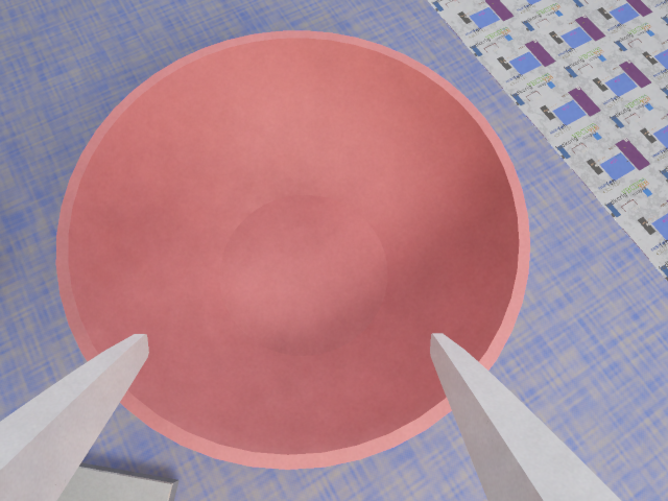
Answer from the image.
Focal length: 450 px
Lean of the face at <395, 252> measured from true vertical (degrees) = 49
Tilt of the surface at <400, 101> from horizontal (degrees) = 79
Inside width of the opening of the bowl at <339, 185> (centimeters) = 16
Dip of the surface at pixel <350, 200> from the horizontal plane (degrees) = 40
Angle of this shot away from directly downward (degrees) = 20
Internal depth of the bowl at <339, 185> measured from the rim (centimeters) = 7
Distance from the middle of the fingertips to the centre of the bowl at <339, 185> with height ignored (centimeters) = 5
